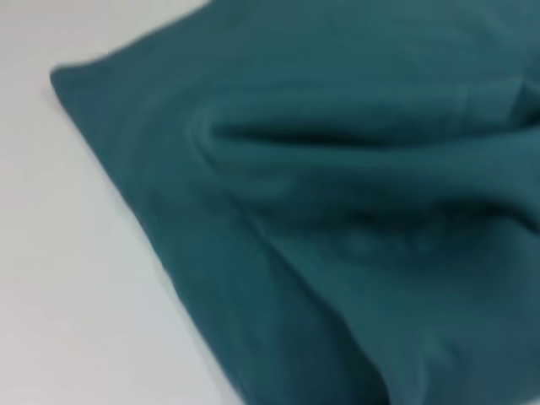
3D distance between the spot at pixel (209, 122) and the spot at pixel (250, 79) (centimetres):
6.5
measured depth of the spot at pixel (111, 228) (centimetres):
33.4
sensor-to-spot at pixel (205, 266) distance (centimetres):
29.8
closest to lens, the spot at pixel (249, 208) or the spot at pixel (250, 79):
spot at pixel (249, 208)
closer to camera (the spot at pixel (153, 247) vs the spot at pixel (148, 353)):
spot at pixel (148, 353)
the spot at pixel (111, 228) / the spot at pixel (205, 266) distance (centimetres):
7.7
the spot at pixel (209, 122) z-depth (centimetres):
36.1
